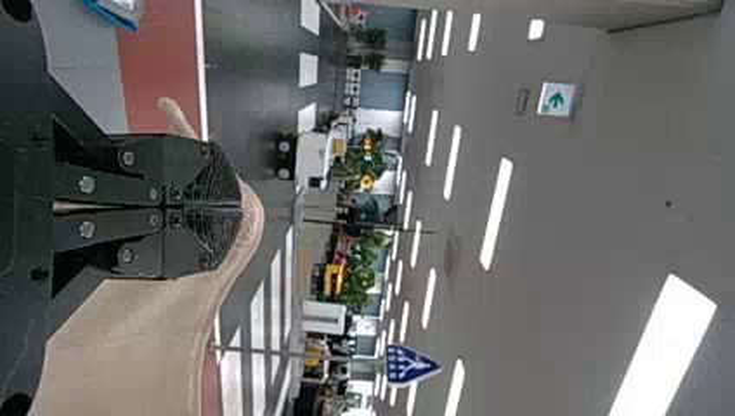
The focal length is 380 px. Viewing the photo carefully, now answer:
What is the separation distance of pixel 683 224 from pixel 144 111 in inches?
108.33

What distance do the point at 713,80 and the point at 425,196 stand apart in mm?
7085

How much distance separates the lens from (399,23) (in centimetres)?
1377.3

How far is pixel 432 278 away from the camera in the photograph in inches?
278.81

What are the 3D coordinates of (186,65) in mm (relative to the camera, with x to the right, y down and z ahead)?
(-1172, -915, 2410)

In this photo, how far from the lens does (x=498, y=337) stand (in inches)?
147.85

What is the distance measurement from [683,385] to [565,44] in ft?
8.01

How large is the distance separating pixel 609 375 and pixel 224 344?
3.20 meters

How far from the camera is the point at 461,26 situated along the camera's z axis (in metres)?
6.63

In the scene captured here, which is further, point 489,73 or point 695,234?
point 489,73

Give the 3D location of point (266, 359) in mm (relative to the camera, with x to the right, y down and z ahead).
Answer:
(-1480, 2233, 5447)

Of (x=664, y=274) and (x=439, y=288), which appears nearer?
(x=664, y=274)

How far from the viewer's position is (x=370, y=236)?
14.61m

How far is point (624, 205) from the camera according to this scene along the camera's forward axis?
83.52 inches

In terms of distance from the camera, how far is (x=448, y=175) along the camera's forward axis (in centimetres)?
654.9

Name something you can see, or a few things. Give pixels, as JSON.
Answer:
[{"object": "towel", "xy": [130, 338]}]

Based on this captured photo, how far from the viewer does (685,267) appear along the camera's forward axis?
1.69m
